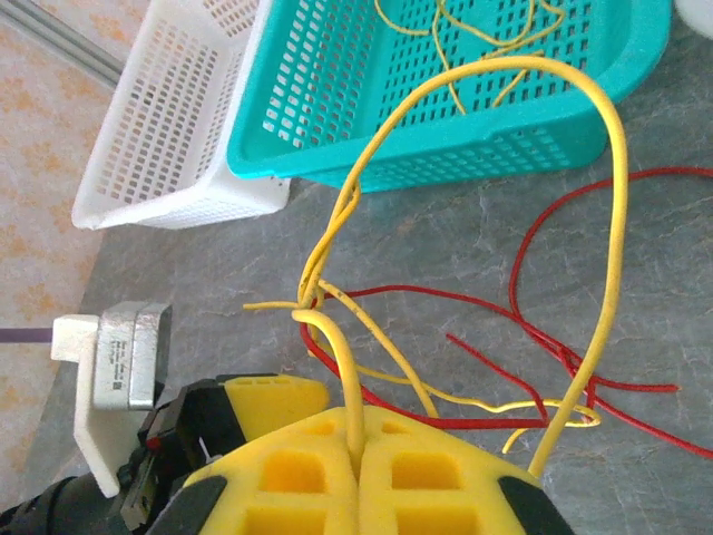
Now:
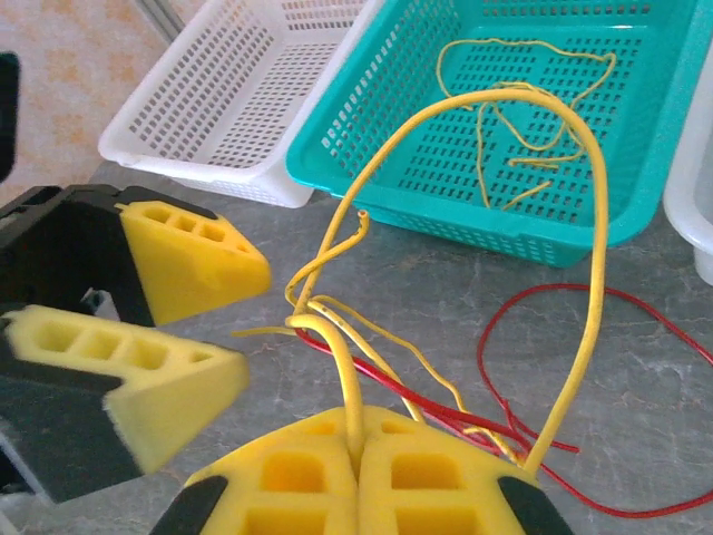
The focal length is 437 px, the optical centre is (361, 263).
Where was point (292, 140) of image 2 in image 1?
[229, 137]
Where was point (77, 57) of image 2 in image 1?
[52, 145]
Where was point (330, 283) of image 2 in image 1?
[330, 277]
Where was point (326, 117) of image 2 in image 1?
[260, 98]
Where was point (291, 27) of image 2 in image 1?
[229, 33]
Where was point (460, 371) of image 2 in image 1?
[497, 331]
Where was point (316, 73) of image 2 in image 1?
hidden
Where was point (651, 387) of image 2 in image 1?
out of view
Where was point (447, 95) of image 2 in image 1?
[399, 30]
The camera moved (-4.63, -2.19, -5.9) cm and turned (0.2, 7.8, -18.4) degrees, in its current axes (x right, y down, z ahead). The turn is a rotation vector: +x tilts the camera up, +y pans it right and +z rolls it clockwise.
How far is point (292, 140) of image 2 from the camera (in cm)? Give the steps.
Match in image 1: (229, 137)
Lens distortion: small
Corrected for the turn = (229, 137) rotated by (-0.2, -7.8, 18.4) degrees = (212, 86)
Disparity in x = 212 − 292 = -80 px
Pixels from centre = 212 − 361 = -149 px
Depth = (focal length × move right − pixels from centre × move ahead) / disparity = (437 × (-4.63) − (-149) × (-5.9)) / (-80) = (-2023.31 − 879.1) / (-80) = -2902.41 / (-80) = 36.3 cm
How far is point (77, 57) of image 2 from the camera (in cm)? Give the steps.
Match in image 1: (52, 145)
Lens distortion: small
Corrected for the turn = (52, 145) rotated by (-0.2, -7.8, 18.4) degrees = (16, 23)
Disparity in x = 16 − 77 = -61 px
Pixels from centre = 16 − 361 = -345 px
Depth = (focal length × move right − pixels from centre × move ahead) / disparity = (437 × (-4.63) − (-345) × (-5.9)) / (-61) = (-2023.31 − 2035.5) / (-61) = -4058.81 / (-61) = 66.5 cm
